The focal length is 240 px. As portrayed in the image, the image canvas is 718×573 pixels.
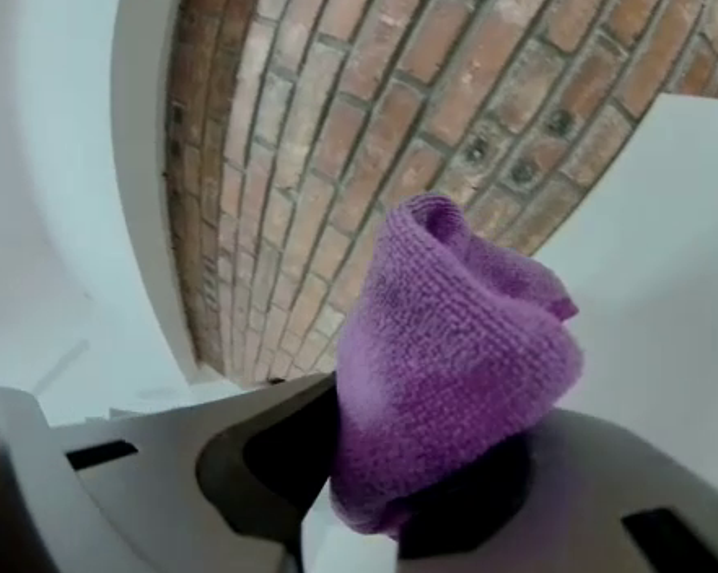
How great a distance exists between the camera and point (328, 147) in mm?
313

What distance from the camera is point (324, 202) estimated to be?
14.65 inches

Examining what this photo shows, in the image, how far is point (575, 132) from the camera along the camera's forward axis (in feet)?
0.64

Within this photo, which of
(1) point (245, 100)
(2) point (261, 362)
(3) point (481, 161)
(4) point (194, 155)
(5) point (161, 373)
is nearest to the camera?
(3) point (481, 161)

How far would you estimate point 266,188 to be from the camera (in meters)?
0.39

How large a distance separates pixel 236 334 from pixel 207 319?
0.478 feet

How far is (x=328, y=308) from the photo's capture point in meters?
0.53

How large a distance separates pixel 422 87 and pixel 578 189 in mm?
236

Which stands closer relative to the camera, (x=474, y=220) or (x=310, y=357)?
(x=474, y=220)

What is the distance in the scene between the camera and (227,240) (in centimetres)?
51.5

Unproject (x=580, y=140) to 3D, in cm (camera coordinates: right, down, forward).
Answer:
(26.4, -16.4, 19.8)

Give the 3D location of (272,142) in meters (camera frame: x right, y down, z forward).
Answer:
(-0.138, -0.222, 0.334)

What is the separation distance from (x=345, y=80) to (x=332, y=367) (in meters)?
0.65

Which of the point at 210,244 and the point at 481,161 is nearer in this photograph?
the point at 481,161

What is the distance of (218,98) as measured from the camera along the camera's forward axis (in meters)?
0.31

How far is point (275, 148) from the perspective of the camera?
34.0 cm

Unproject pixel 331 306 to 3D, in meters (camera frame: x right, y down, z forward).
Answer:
(-0.058, 0.044, 0.522)

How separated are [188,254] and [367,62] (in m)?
0.66

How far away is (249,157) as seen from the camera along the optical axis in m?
0.36

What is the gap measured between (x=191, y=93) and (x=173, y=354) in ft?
3.06

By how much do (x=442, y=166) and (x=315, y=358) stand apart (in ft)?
1.95

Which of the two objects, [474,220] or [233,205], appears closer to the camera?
[474,220]

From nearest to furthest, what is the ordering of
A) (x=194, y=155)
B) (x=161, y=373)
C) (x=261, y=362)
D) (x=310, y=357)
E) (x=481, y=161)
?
(x=481, y=161) → (x=194, y=155) → (x=310, y=357) → (x=261, y=362) → (x=161, y=373)
